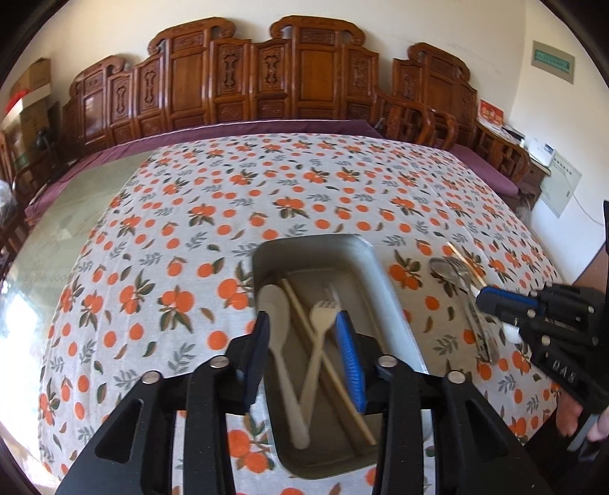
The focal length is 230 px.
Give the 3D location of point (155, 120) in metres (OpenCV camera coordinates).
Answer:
(-0.846, -0.785, 0.958)

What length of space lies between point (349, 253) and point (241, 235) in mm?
147

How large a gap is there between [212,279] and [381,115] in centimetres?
121.1

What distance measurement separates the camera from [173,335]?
0.21 m

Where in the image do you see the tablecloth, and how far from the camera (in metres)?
(267,198), 0.369 metres

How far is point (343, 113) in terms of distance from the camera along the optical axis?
3.614 feet

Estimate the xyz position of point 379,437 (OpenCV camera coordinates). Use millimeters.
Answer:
(66, 158, 154)

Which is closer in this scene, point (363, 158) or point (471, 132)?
point (363, 158)

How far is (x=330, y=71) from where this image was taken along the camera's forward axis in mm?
954

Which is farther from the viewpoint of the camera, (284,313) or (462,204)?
(462,204)

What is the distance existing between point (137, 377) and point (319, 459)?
18.9cm

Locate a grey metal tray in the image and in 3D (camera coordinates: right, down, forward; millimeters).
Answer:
(392, 305), at (78, 41, 195)

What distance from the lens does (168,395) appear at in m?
0.06

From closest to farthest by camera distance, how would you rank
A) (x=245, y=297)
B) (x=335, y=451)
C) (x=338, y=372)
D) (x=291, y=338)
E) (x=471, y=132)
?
(x=335, y=451)
(x=338, y=372)
(x=291, y=338)
(x=245, y=297)
(x=471, y=132)

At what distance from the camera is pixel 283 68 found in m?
0.92

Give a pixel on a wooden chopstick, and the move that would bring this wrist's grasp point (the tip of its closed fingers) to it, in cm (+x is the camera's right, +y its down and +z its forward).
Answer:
(305,320), offset (0.1, 2.6, 9.6)

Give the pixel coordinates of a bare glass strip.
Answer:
[57, 236]

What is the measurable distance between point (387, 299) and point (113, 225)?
0.44m

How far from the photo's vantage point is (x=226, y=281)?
25.7 centimetres

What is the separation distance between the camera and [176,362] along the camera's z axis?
0.19 metres

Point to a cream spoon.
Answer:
[276,316]

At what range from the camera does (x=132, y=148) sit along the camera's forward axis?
2.822 feet
